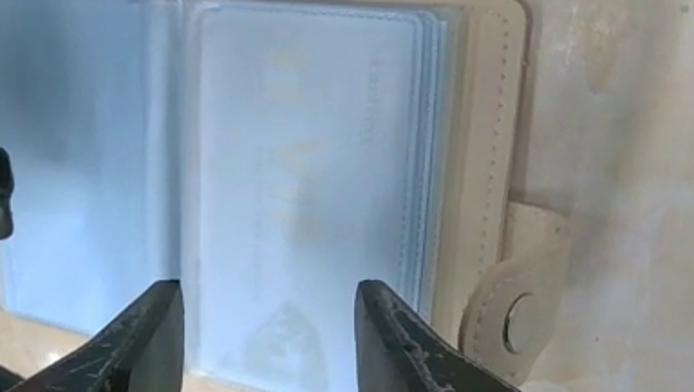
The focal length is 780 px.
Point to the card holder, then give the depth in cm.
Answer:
(85, 156), 20.8 cm

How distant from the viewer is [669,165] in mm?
154

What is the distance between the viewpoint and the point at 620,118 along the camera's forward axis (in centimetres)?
15.5

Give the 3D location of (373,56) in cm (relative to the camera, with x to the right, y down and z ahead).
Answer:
(0.5, -3.1, 17.3)

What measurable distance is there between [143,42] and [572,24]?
10.2cm

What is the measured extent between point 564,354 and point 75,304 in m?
0.136

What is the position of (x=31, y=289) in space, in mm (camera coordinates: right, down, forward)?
(-96, 29, 231)

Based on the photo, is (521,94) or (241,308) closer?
(521,94)

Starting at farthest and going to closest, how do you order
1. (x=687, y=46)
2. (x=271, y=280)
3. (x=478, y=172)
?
(x=271, y=280), (x=478, y=172), (x=687, y=46)

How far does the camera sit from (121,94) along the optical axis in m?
0.198

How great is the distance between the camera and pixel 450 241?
0.574 ft

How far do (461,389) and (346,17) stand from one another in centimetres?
10.3

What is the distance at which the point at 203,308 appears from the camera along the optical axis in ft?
0.654

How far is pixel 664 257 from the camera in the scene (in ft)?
0.517

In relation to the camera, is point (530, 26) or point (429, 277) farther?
point (429, 277)

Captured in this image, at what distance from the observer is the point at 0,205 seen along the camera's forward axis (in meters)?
0.177

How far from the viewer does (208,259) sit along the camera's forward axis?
0.196 meters

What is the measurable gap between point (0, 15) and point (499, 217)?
0.147 meters

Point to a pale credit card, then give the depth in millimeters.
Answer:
(309, 174), 182 millimeters
